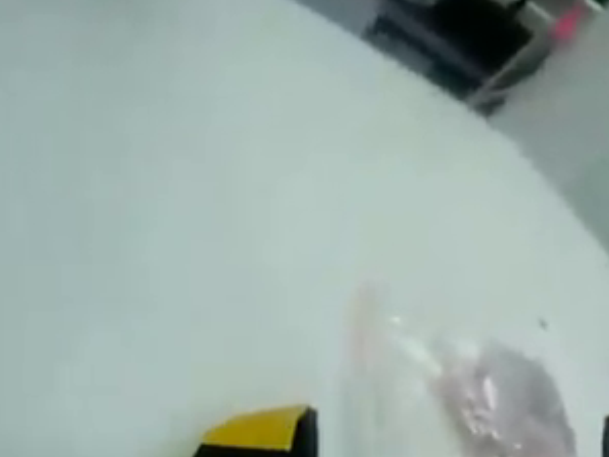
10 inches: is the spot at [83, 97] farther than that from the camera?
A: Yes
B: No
B
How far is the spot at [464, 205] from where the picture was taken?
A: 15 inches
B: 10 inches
A
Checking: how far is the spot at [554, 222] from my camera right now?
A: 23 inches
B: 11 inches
A
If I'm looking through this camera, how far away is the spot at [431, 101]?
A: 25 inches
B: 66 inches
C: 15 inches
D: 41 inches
A
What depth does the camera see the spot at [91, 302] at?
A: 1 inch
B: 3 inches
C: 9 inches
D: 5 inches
D
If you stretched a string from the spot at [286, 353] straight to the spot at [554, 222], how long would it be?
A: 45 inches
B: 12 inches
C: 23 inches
C
